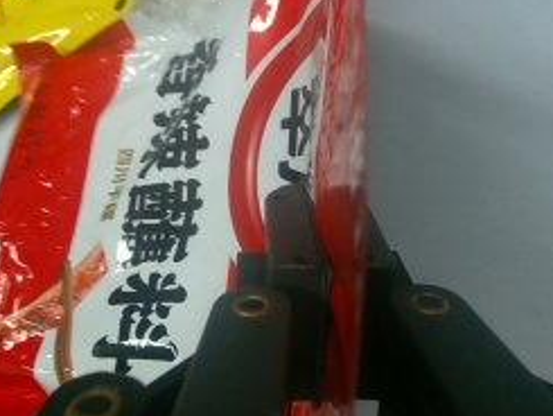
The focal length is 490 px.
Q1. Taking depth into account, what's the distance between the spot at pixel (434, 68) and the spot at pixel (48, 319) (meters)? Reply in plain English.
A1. Roughly 0.147m.

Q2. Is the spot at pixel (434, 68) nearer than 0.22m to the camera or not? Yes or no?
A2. yes

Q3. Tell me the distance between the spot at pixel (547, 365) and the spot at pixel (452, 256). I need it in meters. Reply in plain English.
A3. About 0.032m apart.

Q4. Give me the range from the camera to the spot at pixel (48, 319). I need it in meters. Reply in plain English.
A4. It's roughly 0.162m from the lens.

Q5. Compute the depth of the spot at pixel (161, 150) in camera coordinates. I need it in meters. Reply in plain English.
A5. It's roughly 0.163m from the lens.

